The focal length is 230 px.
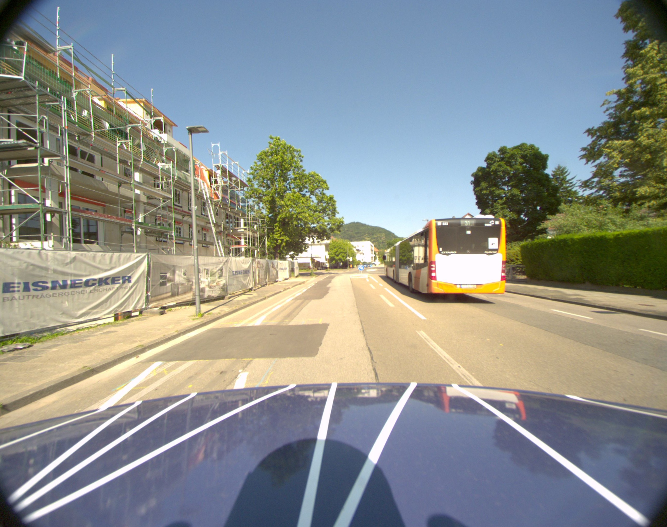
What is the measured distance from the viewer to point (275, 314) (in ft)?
27.4

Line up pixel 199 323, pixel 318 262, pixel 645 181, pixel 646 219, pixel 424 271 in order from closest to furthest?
pixel 199 323, pixel 424 271, pixel 646 219, pixel 645 181, pixel 318 262

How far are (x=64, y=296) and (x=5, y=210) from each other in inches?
236

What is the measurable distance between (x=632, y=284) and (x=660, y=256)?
4.64 feet

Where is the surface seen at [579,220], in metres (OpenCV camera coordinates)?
(12.10, -2.26, 11.57)

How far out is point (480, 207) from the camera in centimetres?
2537

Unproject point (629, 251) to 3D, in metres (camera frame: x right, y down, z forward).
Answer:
(10.97, -0.54, 8.73)

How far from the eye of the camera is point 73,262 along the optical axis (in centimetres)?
563

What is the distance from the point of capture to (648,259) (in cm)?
824

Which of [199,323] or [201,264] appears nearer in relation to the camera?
[199,323]

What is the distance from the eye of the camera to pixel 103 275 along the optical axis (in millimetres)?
6301

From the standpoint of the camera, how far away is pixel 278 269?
21211mm

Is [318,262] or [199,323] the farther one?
[318,262]

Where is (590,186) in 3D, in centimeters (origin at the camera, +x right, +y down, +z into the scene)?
(1726, -538, 1578)

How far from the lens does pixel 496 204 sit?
22.6 meters

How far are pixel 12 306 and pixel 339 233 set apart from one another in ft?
93.4

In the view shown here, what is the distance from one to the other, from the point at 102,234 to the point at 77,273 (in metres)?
9.65

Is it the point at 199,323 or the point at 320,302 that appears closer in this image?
the point at 199,323

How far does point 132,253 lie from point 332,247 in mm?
51090

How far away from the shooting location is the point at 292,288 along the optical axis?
17538 mm

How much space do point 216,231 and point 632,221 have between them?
25517 mm

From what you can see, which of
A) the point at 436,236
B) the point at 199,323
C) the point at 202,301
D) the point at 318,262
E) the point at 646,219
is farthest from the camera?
the point at 318,262

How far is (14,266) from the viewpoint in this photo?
468cm
